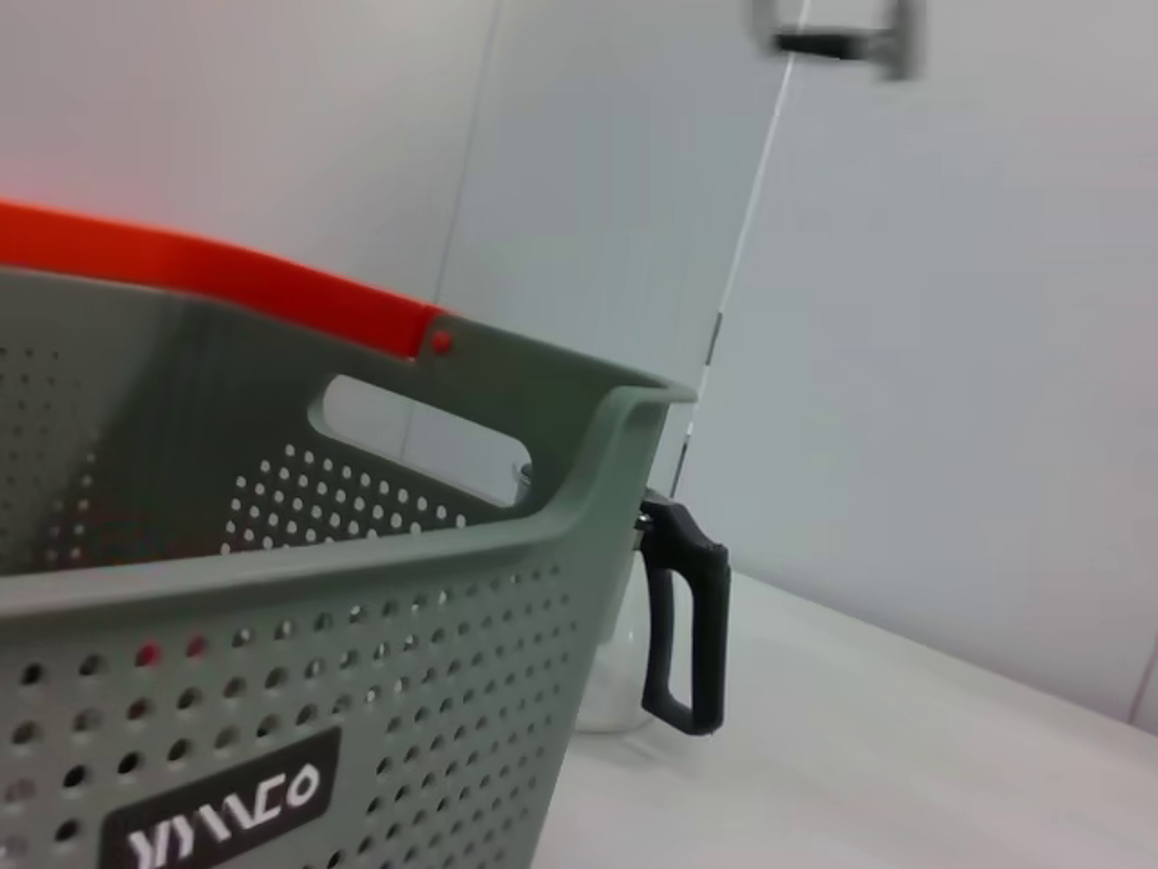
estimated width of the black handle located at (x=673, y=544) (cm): 4
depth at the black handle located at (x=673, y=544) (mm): 531
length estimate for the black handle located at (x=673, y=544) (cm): 11
